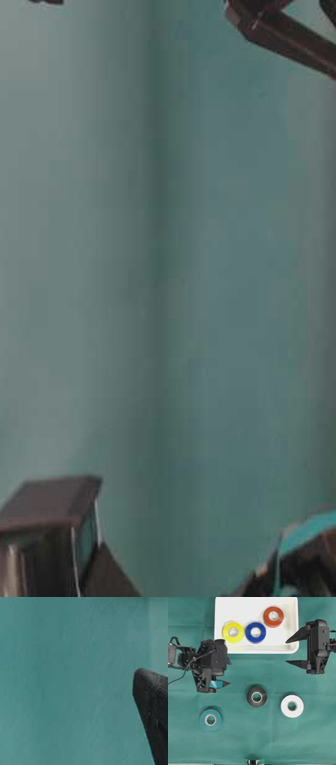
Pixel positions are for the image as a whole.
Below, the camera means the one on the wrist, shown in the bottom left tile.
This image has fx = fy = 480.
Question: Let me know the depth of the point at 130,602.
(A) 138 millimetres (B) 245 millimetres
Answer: (B) 245 millimetres

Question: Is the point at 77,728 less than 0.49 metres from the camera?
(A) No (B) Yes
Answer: (B) Yes

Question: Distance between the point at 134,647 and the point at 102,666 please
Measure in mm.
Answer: 19 millimetres

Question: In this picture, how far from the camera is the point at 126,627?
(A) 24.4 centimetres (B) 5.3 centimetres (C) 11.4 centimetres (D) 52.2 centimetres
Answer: (A) 24.4 centimetres

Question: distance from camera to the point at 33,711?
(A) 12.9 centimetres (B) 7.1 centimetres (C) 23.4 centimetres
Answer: (C) 23.4 centimetres

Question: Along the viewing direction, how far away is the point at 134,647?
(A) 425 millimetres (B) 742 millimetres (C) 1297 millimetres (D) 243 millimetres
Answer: (D) 243 millimetres

